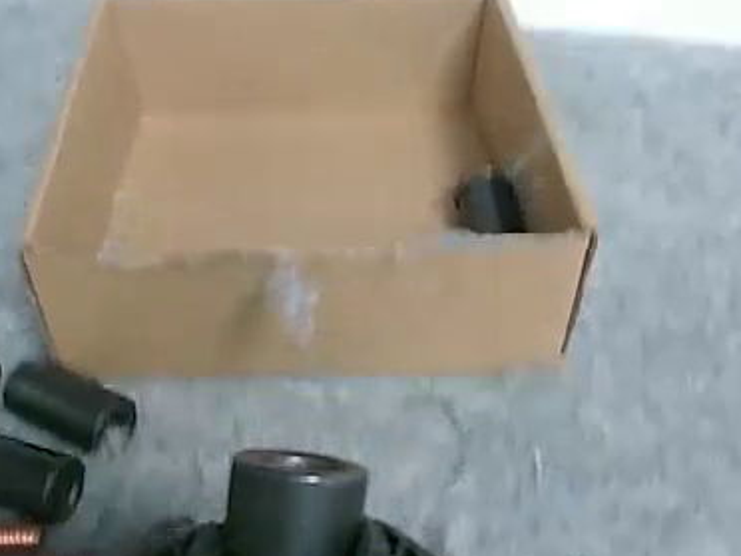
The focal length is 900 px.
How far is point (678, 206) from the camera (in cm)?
32.6
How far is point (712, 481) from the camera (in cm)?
24.0
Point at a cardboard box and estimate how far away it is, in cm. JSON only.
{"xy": [242, 212], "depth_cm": 32.4}
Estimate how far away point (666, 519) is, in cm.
23.2
